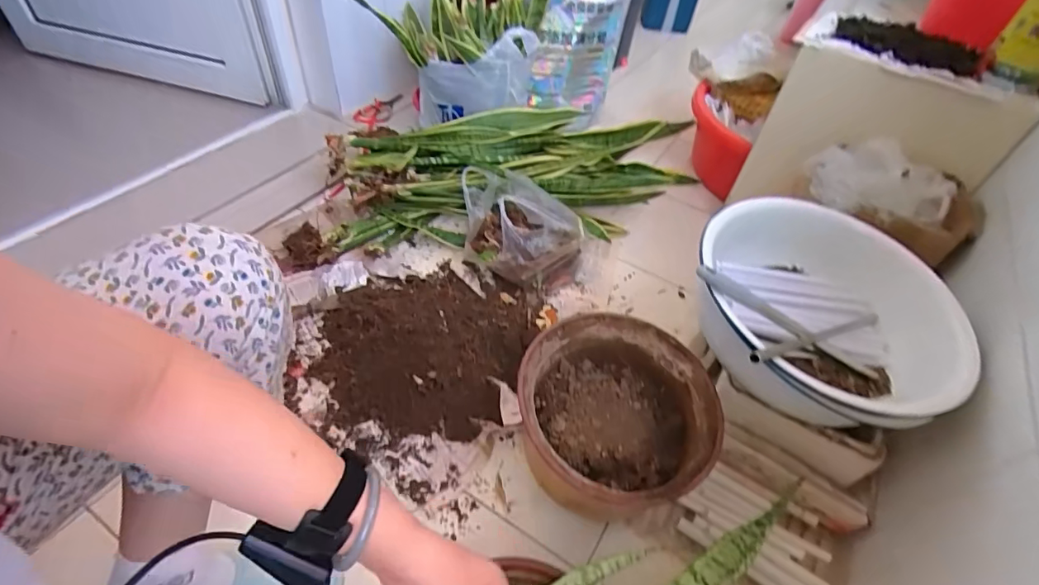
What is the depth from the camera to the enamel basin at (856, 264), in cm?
67.5
